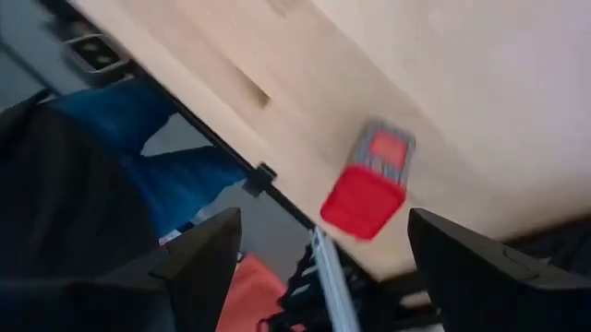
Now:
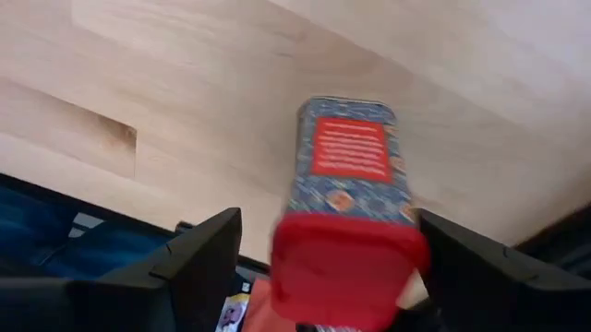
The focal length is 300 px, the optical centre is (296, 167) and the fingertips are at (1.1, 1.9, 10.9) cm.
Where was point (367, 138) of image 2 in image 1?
[397, 147]
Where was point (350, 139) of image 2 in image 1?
[390, 144]
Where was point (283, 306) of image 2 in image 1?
[329, 208]
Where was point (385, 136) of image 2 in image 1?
[406, 150]
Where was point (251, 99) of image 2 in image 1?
[344, 105]
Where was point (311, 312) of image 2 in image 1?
[341, 215]
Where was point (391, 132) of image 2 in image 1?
[410, 150]
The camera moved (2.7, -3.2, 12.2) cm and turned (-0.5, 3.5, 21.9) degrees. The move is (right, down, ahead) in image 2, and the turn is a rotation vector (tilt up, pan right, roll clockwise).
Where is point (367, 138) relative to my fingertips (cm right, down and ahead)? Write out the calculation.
Same point in image 1: (397, 147)
Lens distortion: small
Without the rotation = (397, 147) rotated by (0.5, -3.5, -21.9) degrees = (363, 113)
Parallax in y = 113 - 138 = -25 px
Pixels from centre = 113 - 167 = -54 px
Depth = (focal length * move down - pixels from centre * move ahead) / parallax = (300 * (-3.2) - (-54) * 12.2) / (-25) = (-960 - (-658.8)) / (-25) = -301.2 / (-25) = 12.0 cm
Right of the camera = (x - centre x) * depth / focal length = (367 - 296) * 12.0 / 300 = 2.8 cm
Down from the camera = (y - centre y) * depth / focal length = (138 - 167) * 12.0 / 300 = -1.2 cm
From the fingertips = (right, down, depth) - fingertips = (2.8, -1.2, 12.0) - (1.1, 1.9, 10.9) = (1.7, -3.1, 1.1) cm
If I closed now, would that point be between the fingertips? no
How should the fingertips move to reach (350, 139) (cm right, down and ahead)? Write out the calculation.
Same point in image 1: (390, 144)
Lens distortion: small
Without the rotation = (390, 144) rotated by (0.5, -3.5, -21.9) degrees = (355, 112)
Parallax in y = 112 - 139 = -27 px
Pixels from centre = 112 - 167 = -55 px
Depth = (focal length * move down - pixels from centre * move ahead) / parallax = (300 * (-3.2) - (-55) * 12.2) / (-27) = (-960 - (-671)) / (-27) = -289 / (-27) = 10.7 cm
Right of the camera = (x - centre x) * depth / focal length = (350 - 296) * 10.7 / 300 = 1.9 cm
Down from the camera = (y - centre y) * depth / focal length = (139 - 167) * 10.7 / 300 = -1.0 cm
From the fingertips = (right, down, depth) - fingertips = (1.9, -1.0, 10.7) - (1.1, 1.9, 10.9) = (0.8, -2.9, -0.2) cm
If I closed now, would that point be between the fingertips? no
